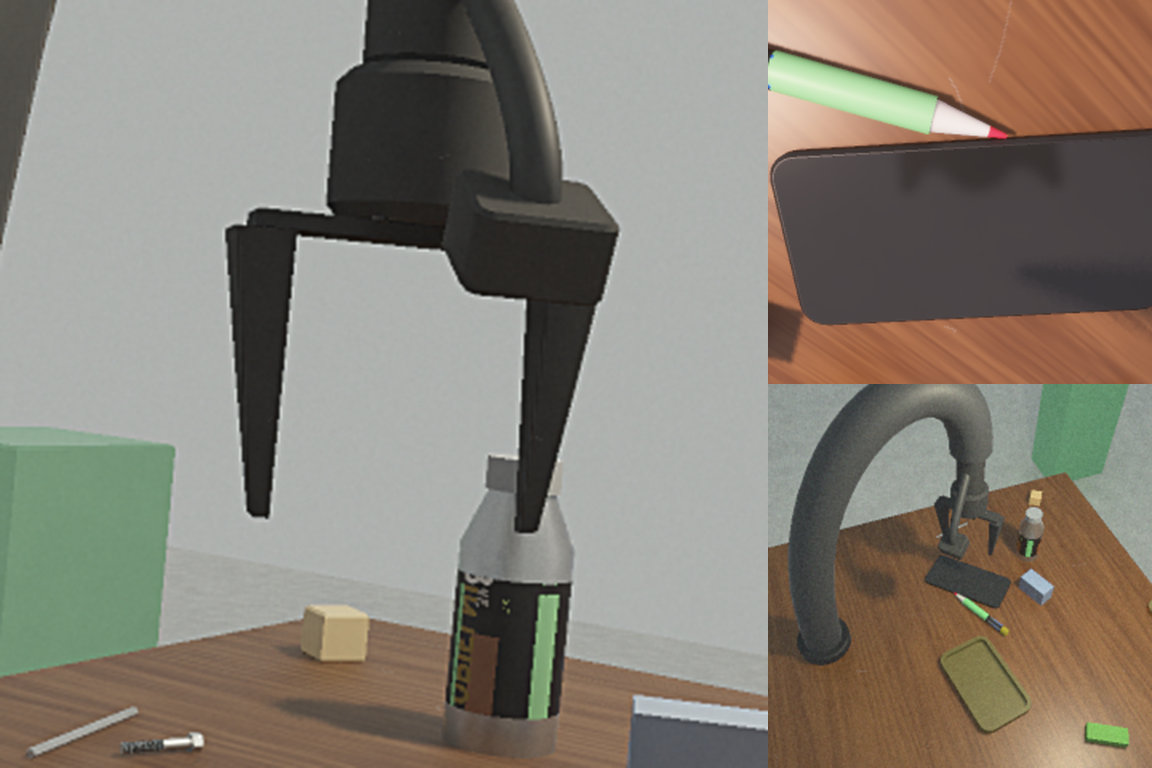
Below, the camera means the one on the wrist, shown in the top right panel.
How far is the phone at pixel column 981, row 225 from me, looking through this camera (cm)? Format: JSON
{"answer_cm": 17.4}
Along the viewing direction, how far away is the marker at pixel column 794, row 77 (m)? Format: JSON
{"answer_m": 0.154}
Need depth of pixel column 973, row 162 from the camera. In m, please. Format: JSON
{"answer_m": 0.167}
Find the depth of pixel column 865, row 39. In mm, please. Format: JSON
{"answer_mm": 164}
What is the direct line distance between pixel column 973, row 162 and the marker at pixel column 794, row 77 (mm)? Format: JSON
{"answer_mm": 66}
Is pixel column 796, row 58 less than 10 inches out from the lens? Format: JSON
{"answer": true}
